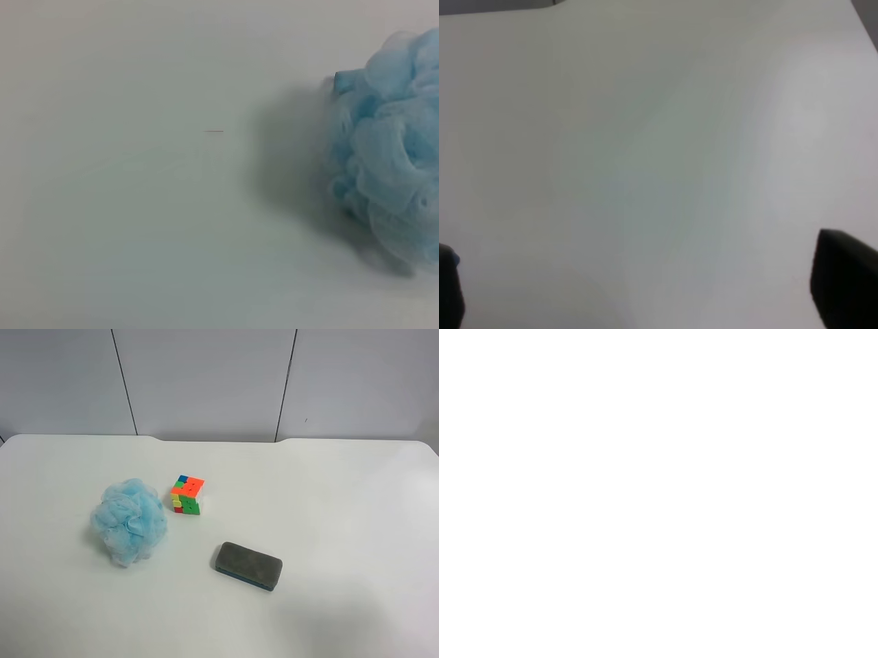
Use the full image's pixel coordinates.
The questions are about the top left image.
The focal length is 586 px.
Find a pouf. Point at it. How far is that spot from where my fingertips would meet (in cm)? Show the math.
Where the fingertips would meet: pixel (205, 325), depth ~ 12.0 cm
Pouf: pixel (411, 189), depth ~ 33.3 cm
Ahead = object depth - fingertip depth = 33.3 - 12.0 = 21.3 cm
Right of the fingertips ~ 12.2 cm
Down from the fingertips ~ -2.8 cm
Total distance = sqrt(ahead**2 + right**2 + down**2) = sqrt(21.3**2 + 12.2**2 + (-2.8)**2) = 24.7 cm
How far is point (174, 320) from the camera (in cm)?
36.8
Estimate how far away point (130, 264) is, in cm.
38.8
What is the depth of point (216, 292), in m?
0.380
